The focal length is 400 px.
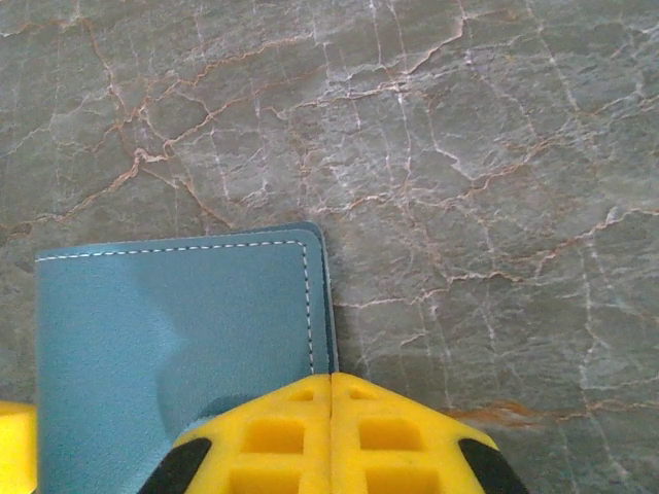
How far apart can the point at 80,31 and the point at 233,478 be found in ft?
0.54

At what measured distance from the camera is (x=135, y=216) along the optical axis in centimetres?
13.1

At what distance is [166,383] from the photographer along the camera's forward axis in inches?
4.02

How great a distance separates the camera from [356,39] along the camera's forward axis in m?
0.11

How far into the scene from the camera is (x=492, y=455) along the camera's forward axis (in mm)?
60

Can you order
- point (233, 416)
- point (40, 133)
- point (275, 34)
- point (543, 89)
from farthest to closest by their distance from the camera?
point (40, 133) → point (275, 34) → point (543, 89) → point (233, 416)

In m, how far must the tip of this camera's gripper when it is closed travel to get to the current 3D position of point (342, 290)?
0.03

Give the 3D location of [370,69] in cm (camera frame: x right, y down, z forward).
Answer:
(1.0, -4.7, 10.8)

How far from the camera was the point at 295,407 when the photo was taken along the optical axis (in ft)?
0.24

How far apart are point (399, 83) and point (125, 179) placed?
94mm

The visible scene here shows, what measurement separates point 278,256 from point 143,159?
0.06 meters

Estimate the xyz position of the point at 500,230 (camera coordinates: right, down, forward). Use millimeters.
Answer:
(39, -3, 94)

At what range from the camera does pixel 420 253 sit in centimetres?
10.0

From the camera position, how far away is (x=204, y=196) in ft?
0.40

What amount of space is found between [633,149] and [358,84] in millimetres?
66

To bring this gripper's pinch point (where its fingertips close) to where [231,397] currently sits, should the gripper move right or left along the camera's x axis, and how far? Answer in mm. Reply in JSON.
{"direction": "left", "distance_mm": 26}

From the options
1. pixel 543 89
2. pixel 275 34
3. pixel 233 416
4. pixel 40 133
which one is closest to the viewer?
pixel 233 416

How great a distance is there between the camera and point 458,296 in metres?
0.10

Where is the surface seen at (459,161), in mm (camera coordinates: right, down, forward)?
(31, -20, 98)

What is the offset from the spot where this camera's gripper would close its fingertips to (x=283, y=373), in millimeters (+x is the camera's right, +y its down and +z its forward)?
(-13, -3, 8)

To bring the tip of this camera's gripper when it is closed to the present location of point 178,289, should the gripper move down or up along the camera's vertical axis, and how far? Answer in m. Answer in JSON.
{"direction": "up", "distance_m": 0.023}

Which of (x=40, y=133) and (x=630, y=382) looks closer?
(x=630, y=382)

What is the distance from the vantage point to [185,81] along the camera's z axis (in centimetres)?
12.8

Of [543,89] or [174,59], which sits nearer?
[543,89]

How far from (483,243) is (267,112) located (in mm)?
71

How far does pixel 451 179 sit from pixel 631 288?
4.5 centimetres

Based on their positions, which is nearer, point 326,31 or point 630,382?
point 630,382
